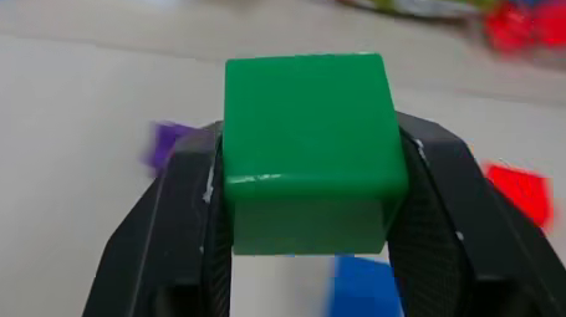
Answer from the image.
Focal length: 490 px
Does the green block seen at 309,148 measure less than 0.016 m from side to side? Return JSON.
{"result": false}
